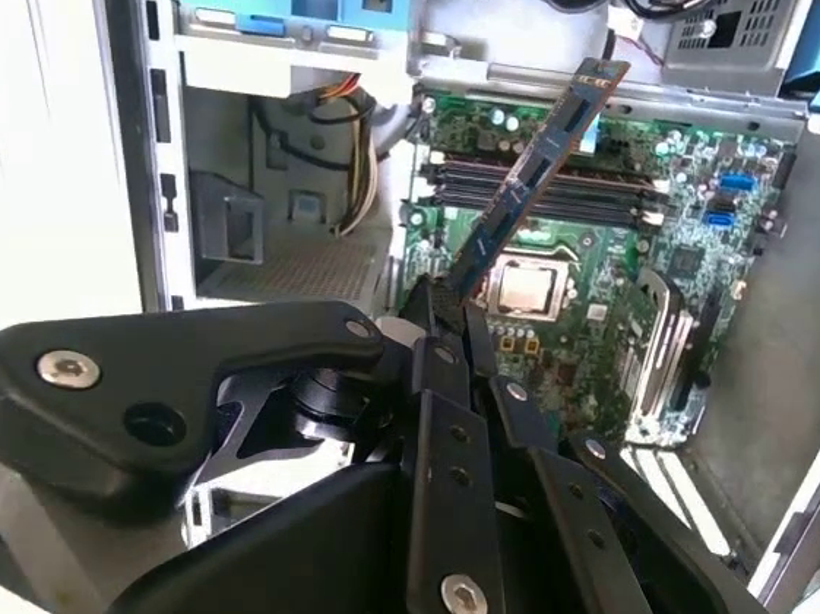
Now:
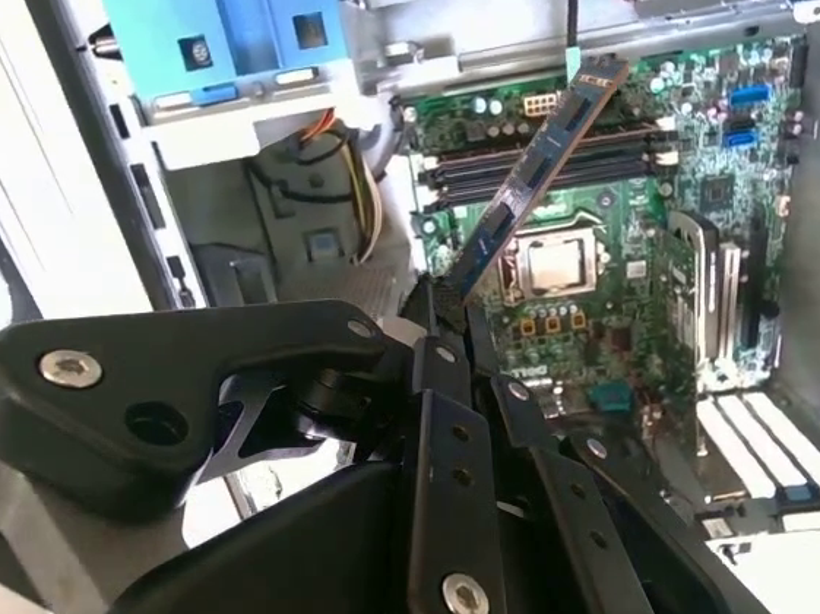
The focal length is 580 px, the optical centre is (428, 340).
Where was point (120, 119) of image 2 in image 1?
[154, 17]
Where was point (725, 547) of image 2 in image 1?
hidden
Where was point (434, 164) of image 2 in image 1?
[440, 160]
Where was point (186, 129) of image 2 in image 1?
[220, 50]
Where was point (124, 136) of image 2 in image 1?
[153, 37]
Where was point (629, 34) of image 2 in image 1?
[648, 94]
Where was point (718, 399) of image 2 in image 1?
[636, 451]
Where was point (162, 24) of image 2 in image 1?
out of view
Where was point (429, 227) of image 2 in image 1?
[416, 218]
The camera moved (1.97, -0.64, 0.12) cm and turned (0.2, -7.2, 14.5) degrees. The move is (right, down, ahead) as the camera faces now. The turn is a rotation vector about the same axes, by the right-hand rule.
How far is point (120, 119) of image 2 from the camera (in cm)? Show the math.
Match in image 1: (154, 17)
Lens distortion: small
With the camera's turn undone = (154, 17) rotated by (-0.2, 7.2, -14.5) degrees = (172, 103)
Shift in x = 172 - 120 = 52 px
Pixels from centre = 172 - 428 = -256 px
Depth = (focal length × move right - pixels from centre × move ahead) / shift = (580 × 1.97 - (-256) × 0.12) / 52 = (1142.6 - (-30.72)) / 52 = 1173.32 / 52 = 22.6 cm
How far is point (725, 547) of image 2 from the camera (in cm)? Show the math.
Match in image 1: hidden, so can't triangulate
Estimated depth ≈ 30.7 cm
